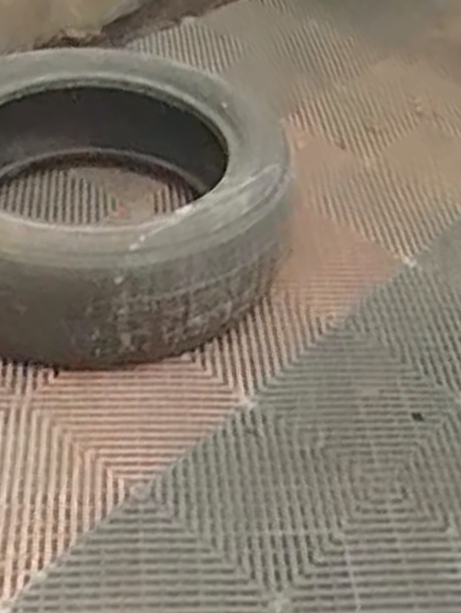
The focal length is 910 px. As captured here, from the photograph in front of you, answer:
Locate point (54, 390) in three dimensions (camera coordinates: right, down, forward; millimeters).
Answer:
(-220, 105, 1132)

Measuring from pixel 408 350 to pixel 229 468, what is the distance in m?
0.326

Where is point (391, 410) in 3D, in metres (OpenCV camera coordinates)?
(0.204, 0.133, 1.157)

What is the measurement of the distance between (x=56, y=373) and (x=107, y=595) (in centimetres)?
31.8

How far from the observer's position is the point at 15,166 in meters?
1.572

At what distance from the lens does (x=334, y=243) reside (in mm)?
1416

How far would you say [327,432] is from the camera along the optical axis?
3.639 feet

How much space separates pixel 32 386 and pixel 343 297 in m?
0.462

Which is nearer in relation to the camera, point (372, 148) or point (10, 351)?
point (10, 351)

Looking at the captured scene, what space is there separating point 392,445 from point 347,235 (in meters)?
0.433

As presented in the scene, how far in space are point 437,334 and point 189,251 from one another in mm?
411

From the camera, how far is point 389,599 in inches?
37.60

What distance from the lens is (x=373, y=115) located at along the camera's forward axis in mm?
1672

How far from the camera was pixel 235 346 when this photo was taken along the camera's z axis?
1.235 meters

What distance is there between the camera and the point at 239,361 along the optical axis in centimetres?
121.3

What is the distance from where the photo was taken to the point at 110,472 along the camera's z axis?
1.037 meters

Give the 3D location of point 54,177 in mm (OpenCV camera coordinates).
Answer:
(-297, -217, 1527)

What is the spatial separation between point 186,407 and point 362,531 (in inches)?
10.59

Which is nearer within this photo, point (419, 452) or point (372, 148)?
point (419, 452)

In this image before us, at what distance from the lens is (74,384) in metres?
1.145
